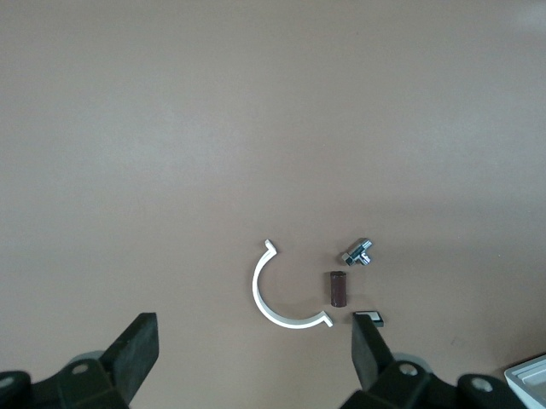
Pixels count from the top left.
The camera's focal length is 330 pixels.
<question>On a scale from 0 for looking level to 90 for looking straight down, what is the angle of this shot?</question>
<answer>roughly 84 degrees</answer>
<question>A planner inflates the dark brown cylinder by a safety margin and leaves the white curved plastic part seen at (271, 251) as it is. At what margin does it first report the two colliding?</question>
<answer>roughly 2.0 cm</answer>
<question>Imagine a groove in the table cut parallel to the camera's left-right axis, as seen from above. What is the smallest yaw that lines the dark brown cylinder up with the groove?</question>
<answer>roughly 89 degrees</answer>
